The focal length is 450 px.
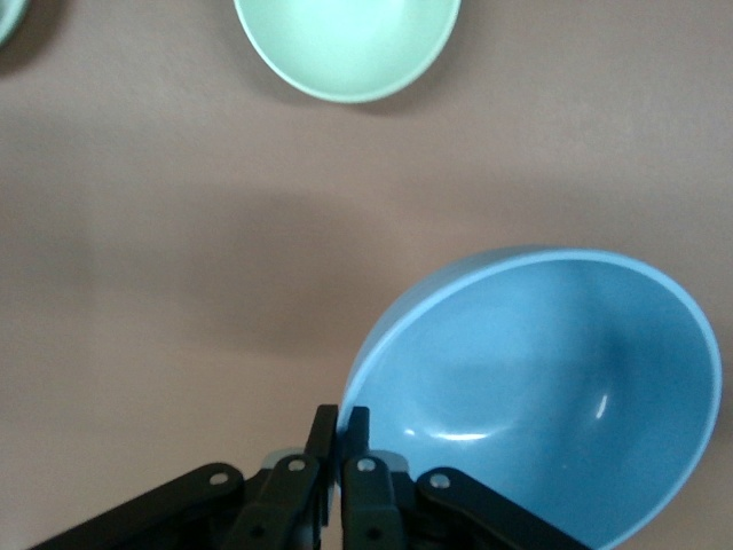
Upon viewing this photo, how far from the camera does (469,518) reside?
9.7cm

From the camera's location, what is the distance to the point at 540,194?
1.156ft

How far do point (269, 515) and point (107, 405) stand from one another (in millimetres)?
395

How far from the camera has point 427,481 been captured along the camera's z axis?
0.361 ft

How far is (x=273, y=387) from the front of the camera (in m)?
0.405

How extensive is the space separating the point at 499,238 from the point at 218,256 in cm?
23.2

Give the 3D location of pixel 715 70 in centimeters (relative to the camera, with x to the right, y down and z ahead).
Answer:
(25.4, -15.4, 32.5)

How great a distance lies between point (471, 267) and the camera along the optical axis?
0.430ft

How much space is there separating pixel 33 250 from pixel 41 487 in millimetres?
249

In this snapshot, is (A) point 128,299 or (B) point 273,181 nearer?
(B) point 273,181

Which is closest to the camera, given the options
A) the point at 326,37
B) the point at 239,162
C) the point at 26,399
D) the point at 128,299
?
the point at 326,37

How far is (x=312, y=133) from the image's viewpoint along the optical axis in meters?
0.336

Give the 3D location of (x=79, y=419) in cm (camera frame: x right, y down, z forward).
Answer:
(-27.4, 13.2, 41.5)

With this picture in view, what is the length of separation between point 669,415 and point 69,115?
0.413 m

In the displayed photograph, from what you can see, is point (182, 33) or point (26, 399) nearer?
point (182, 33)

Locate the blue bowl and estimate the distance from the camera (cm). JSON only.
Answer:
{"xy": [551, 391], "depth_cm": 18.8}

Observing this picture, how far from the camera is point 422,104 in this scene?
13.01 inches

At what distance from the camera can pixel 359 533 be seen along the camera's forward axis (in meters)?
0.086
